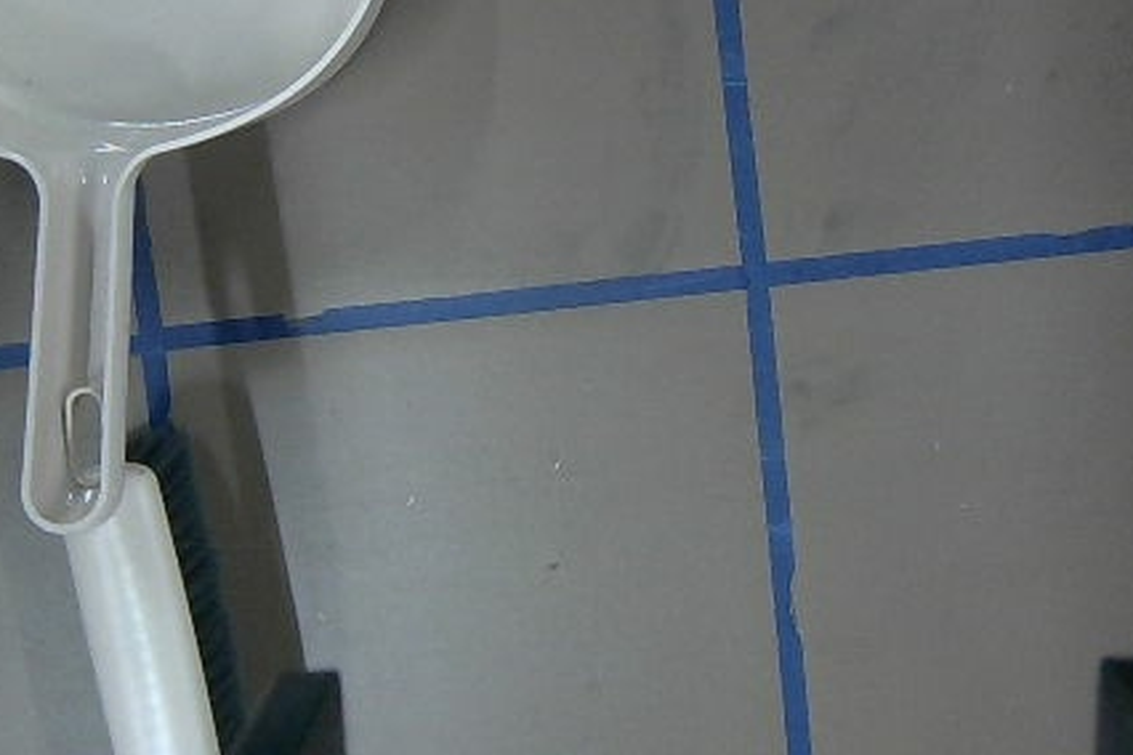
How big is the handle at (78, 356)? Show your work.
Actual span ~ 12.7 cm
Edge pixels: (72, 530), (85, 158)
Span in the image = sqrt((85 - 72)**2 + (530 - 158)**2) = 372 px
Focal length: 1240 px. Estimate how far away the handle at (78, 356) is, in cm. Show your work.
Depth = focal length * actual span / span in the image = 1240 * 12.7 / 372 = 42.3 cm
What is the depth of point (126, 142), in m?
0.447
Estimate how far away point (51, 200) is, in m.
0.424
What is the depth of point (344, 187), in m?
0.493
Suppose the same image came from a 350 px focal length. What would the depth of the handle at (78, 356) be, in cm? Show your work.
Depth = focal length * actual span / span in the image = 350 * 12.7 / 372 = 11.9 cm
